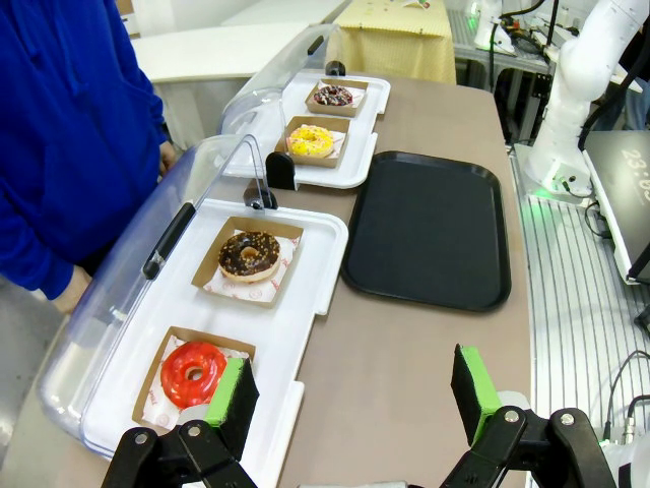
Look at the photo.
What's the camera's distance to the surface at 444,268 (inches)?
The surface at 444,268 sits about 21.7 in away.

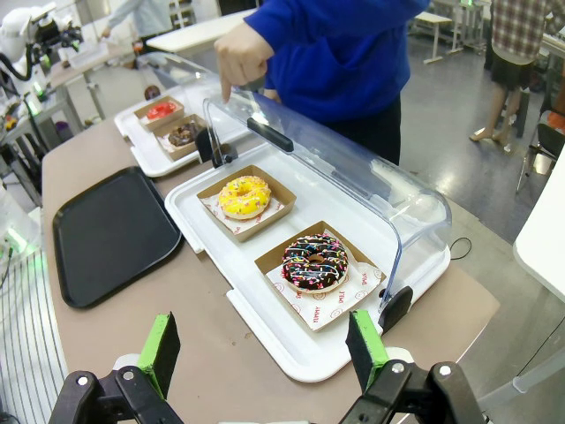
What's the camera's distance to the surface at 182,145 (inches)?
The surface at 182,145 sits about 28.7 in away.

